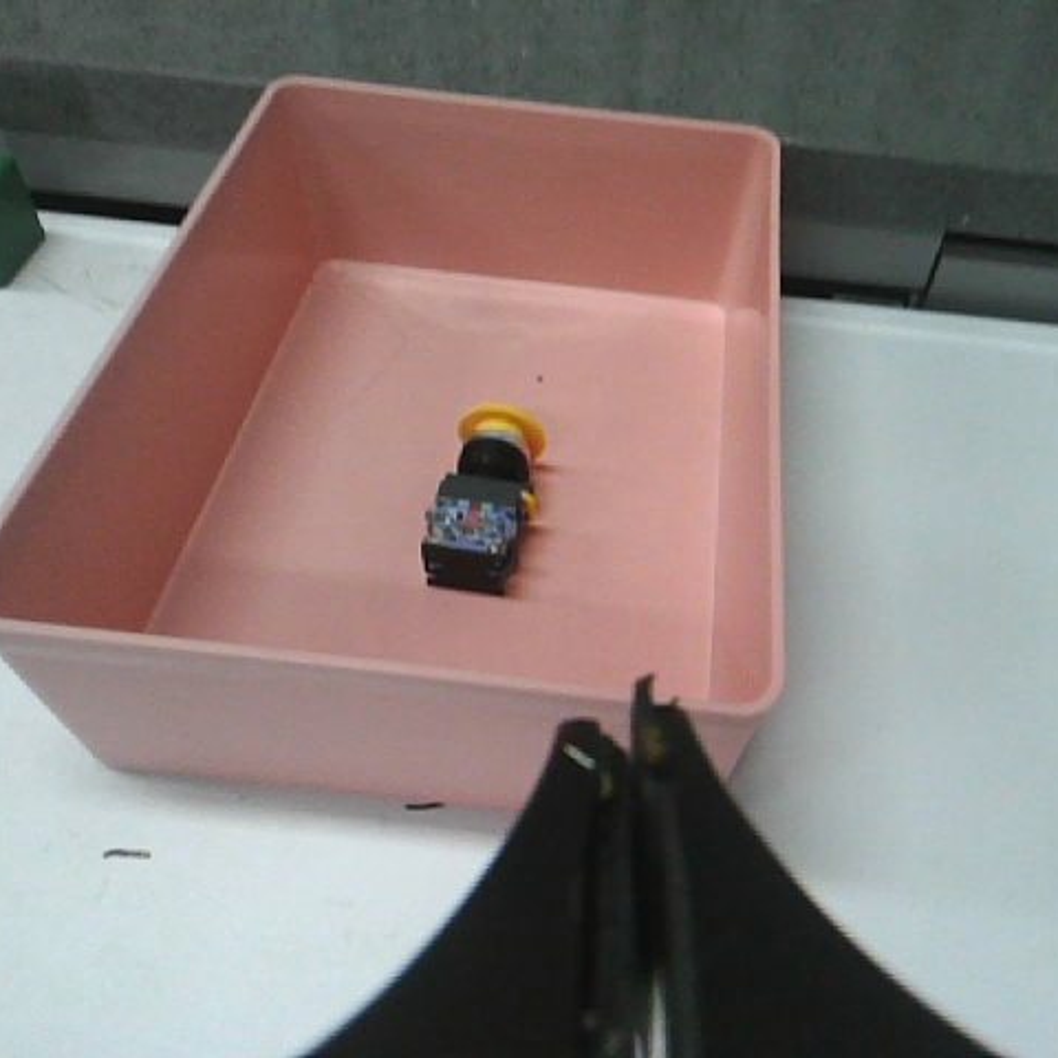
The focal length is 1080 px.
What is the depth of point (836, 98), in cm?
55.2
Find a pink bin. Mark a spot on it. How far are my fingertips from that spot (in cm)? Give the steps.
Where the fingertips would meet: pixel (633, 801), depth ≈ 11.7 cm
Pink bin: pixel (395, 258), depth ≈ 57.1 cm
Ahead = object depth - fingertip depth = 57.1 - 11.7 = 45.4 cm
Right of the fingertips ≈ -11.3 cm
Down from the fingertips ≈ -16.0 cm
Distance = sqrt(ahead^2 + right^2 + down^2) = sqrt(45.4^2 + (-11.3)^2 + (-16.0)^2) = 49.4 cm
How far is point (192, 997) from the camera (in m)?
0.34
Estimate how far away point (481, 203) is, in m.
0.54
